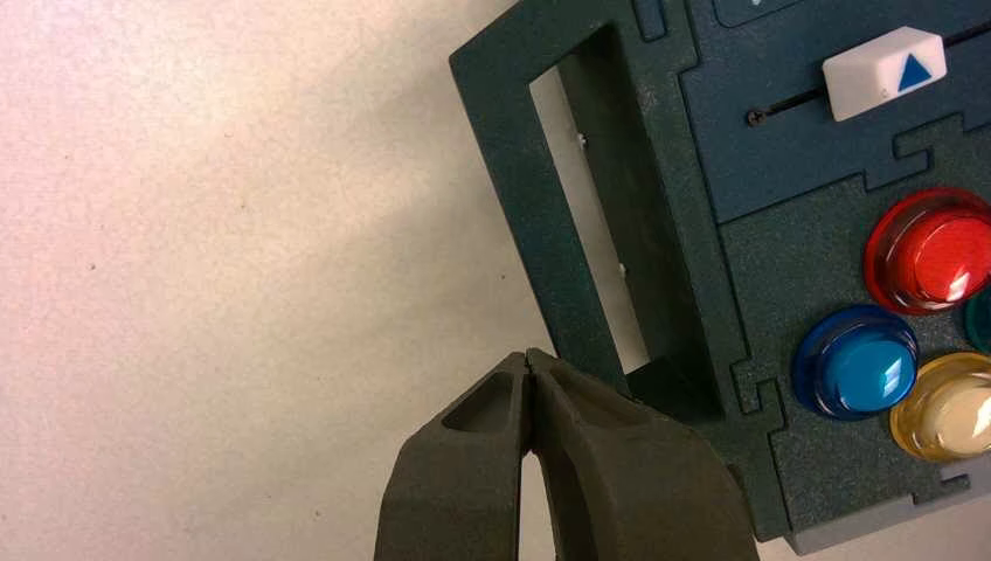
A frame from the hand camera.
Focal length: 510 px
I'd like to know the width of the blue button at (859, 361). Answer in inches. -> 1.2in
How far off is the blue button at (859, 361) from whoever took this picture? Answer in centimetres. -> 12.7cm
